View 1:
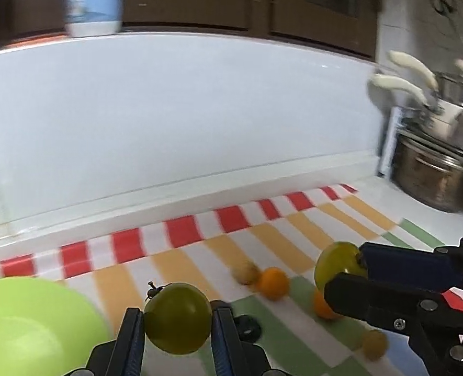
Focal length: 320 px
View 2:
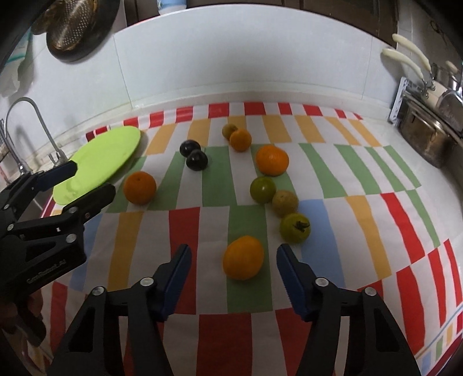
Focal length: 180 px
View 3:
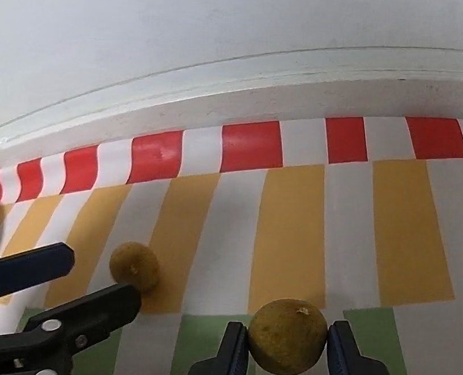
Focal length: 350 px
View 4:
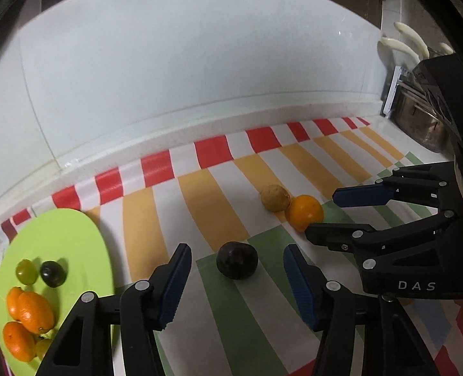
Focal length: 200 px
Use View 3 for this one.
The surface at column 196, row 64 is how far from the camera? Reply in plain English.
It's roughly 248 mm from the lens.
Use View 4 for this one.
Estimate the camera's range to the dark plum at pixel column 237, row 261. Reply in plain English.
Its depth is about 128 mm.
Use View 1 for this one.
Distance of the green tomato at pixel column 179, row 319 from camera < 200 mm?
Yes.
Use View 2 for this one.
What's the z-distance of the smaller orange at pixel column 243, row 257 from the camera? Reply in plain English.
It's roughly 127 mm from the lens.
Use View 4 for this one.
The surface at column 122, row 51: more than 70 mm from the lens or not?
Yes.
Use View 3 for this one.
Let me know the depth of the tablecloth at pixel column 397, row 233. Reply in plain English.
Looks like 169 mm.
